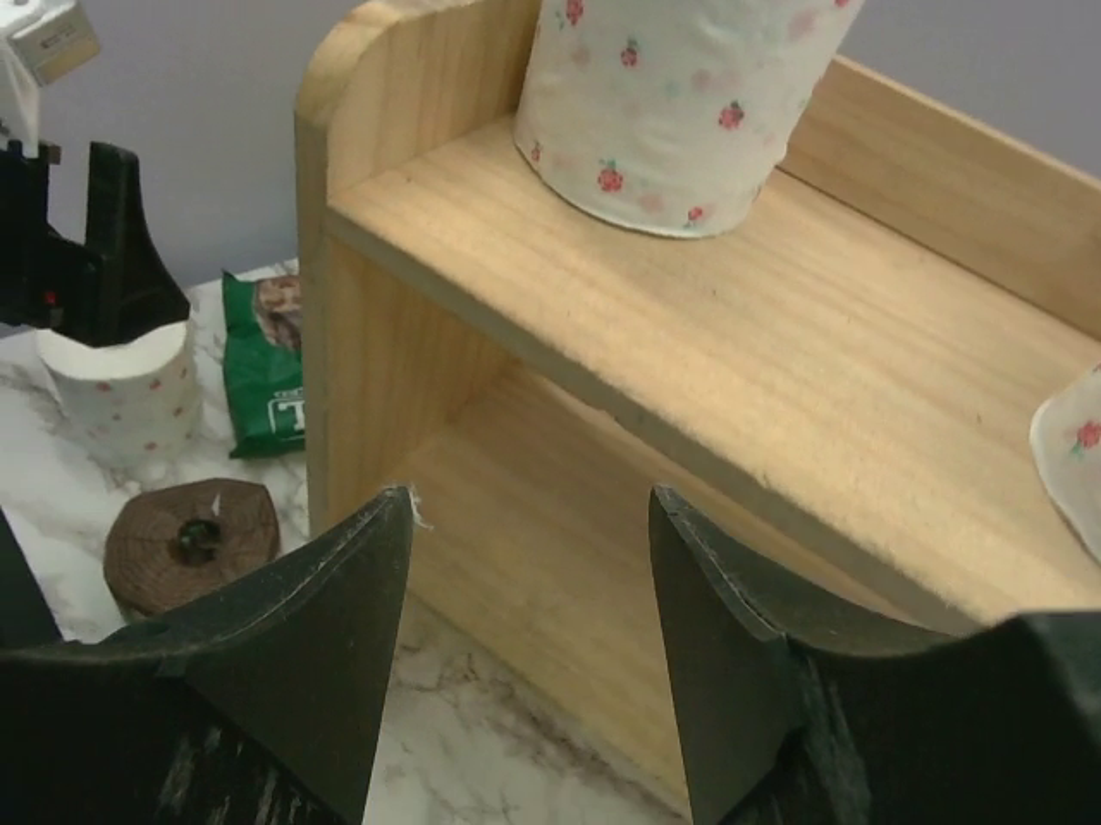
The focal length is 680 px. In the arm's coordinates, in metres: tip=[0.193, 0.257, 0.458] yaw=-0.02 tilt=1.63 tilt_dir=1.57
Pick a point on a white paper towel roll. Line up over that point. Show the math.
White paper towel roll: pixel (659, 112)
Spot straight below the gripper: (513, 540)
Offset right in the image ≈ 0.033 m
Offset up in the image ≈ 0.138 m
Image right, in the arm's axes = (cos(yaw), sin(yaw)) = (cos(-0.02), sin(-0.02)) = (1.000, -0.020)
Image up, in the arm's axes = (-sin(yaw), cos(yaw)) = (0.020, 1.000)
Move = offset right · image right + offset up · image up = 0.033 · (1.000, -0.020) + 0.138 · (0.020, 1.000) = (0.036, 0.137) m
Goal = tip + move = (0.193, 0.257) + (0.036, 0.137) = (0.229, 0.394) m
Distance to move = √(0.036² + 0.137²) = 0.142 m
Lined up already (within 0.02 m)? 0.142 ≥ 0.02, so no
